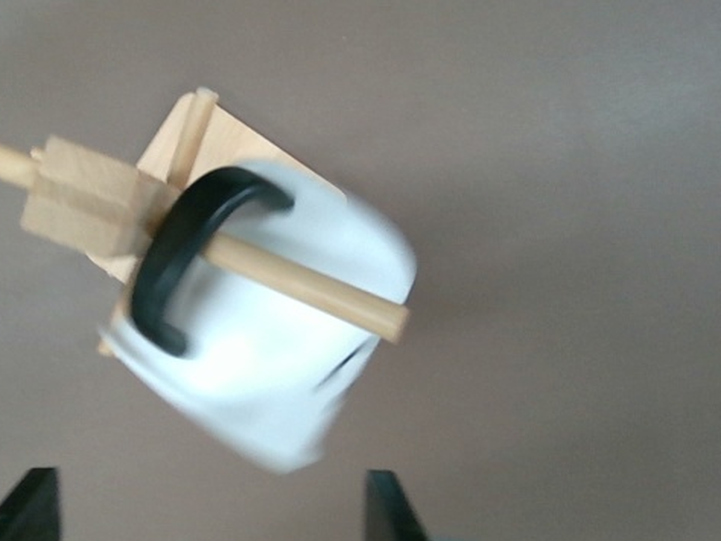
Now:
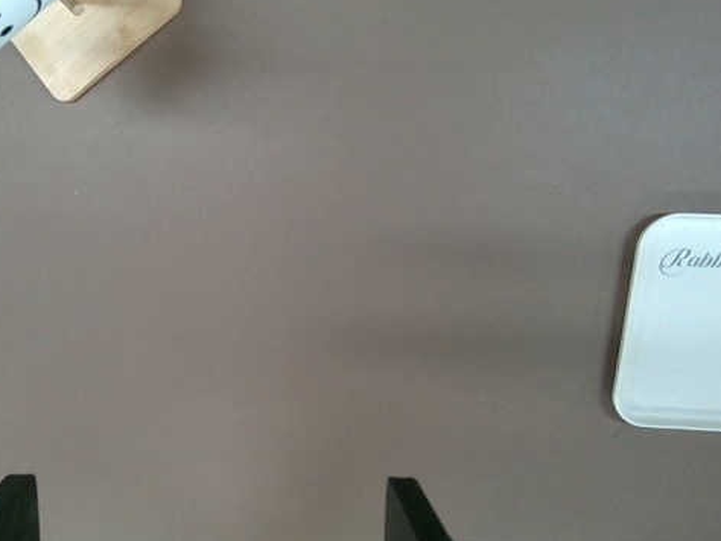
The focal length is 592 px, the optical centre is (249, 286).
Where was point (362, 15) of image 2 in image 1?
[558, 150]
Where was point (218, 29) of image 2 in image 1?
[396, 217]
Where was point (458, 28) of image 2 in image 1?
[672, 127]
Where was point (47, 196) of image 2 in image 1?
[247, 468]
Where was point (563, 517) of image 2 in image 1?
out of view
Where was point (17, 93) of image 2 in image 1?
hidden
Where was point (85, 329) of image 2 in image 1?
out of view
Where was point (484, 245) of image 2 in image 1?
out of view
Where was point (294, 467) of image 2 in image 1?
out of view
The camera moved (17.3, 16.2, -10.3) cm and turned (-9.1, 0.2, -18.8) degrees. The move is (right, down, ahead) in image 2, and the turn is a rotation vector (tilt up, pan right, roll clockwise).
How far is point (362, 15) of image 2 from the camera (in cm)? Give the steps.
Match in image 1: (558, 150)
Lens distortion: small
Without the rotation = (558, 150) rotated by (9.1, -0.2, 18.8) degrees = (610, 162)
Disparity in x = 610 - 362 = 248 px
Pixels from centre = 610 - 249 = 361 px
Depth = (focal length * move right - pixels from centre * move ahead) / disparity = (592 * 17.3 - 361 * (-10.3)) / 248 = (10241.6 - (-3718.3)) / 248 = 13959.9 / 248 = 56.3 cm
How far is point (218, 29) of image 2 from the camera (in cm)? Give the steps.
Match in image 1: (396, 217)
Lens distortion: small
Without the rotation = (396, 217) rotated by (9.1, -0.2, 18.8) degrees = (428, 174)
Disparity in x = 428 - 218 = 210 px
Pixels from centre = 428 - 249 = 179 px
Depth = (focal length * move right - pixels from centre * move ahead) / disparity = (592 * 17.3 - 179 * (-10.3)) / 210 = (10241.6 - (-1843.7)) / 210 = 12085.3 / 210 = 57.5 cm
